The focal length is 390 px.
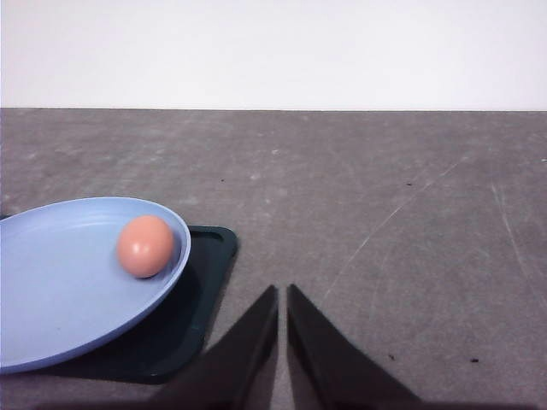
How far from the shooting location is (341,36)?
0.638 meters

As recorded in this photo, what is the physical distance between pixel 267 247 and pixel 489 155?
35.4cm

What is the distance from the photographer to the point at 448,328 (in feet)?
0.898

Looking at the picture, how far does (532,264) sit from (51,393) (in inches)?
14.60

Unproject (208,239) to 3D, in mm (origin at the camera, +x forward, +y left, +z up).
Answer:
(364, 69, -34)

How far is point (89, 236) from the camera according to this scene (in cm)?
35.9

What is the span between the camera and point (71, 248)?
344 mm

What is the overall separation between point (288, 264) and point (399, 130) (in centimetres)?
37.1

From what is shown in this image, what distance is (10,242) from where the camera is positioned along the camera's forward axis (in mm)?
342

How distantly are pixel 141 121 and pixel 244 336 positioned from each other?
650 mm

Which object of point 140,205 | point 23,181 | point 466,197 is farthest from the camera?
point 23,181

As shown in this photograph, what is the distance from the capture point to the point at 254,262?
339 millimetres

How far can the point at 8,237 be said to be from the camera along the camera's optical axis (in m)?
0.343

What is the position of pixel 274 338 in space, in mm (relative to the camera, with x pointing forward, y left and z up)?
(95, 2, -33)

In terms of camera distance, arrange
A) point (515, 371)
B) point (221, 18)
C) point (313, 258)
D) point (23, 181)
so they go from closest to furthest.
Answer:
point (515, 371) < point (313, 258) < point (23, 181) < point (221, 18)

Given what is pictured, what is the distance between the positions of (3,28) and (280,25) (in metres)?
0.487

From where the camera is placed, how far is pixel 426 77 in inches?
25.96

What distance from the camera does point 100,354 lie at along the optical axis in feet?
0.838

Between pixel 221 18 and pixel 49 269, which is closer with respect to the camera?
pixel 49 269

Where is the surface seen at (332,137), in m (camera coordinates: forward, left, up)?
(0.594, -0.079, 0.103)

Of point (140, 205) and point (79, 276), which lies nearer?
point (79, 276)

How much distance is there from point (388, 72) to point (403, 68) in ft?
0.083

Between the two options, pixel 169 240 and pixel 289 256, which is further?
pixel 289 256
